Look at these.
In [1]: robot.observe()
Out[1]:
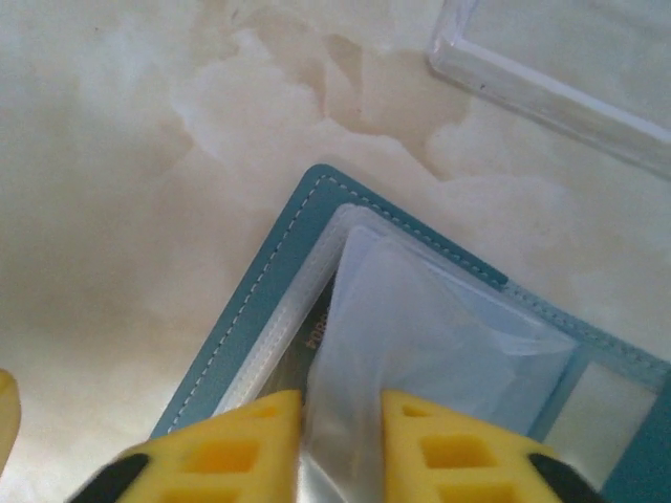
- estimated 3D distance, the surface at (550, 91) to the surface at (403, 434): 93 millimetres.
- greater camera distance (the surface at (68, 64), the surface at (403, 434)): The surface at (68, 64).
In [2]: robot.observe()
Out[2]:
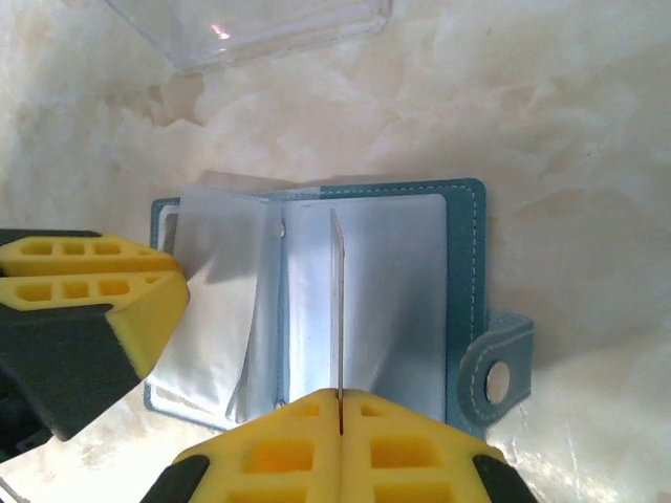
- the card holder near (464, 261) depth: 129 millimetres.
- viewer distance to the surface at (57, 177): 251 millimetres.
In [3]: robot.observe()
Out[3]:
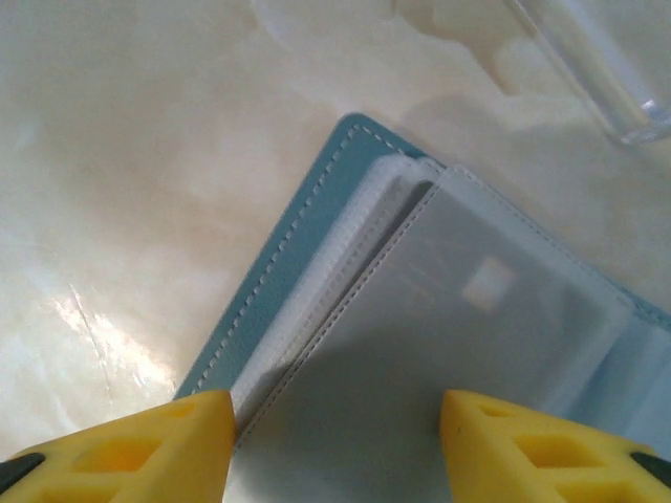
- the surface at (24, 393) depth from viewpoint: 100 millimetres.
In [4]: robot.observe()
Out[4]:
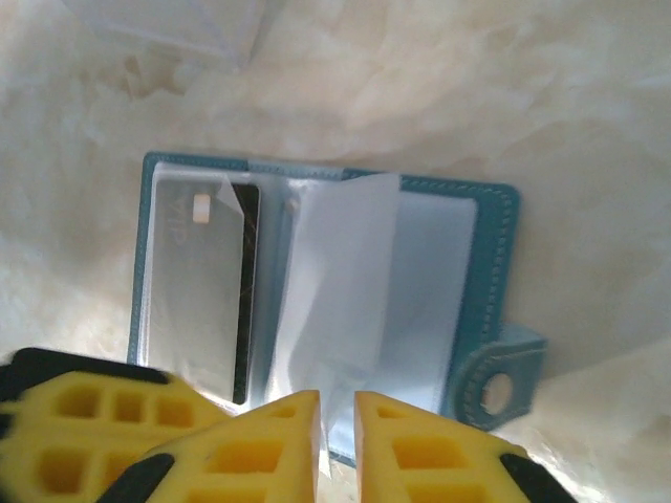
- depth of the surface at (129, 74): 200 millimetres.
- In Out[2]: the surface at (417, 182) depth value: 140 millimetres.
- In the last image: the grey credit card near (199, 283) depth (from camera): 168 millimetres.
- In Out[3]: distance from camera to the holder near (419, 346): 92 millimetres.
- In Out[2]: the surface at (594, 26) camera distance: 115 millimetres.
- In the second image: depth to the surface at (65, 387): 138 millimetres.
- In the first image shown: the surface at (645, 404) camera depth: 105 millimetres.
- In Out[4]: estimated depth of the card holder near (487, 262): 127 millimetres.
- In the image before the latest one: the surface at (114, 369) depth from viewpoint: 101 millimetres.
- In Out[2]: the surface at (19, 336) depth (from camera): 122 millimetres.
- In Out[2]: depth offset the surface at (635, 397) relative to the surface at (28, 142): -153 millimetres.
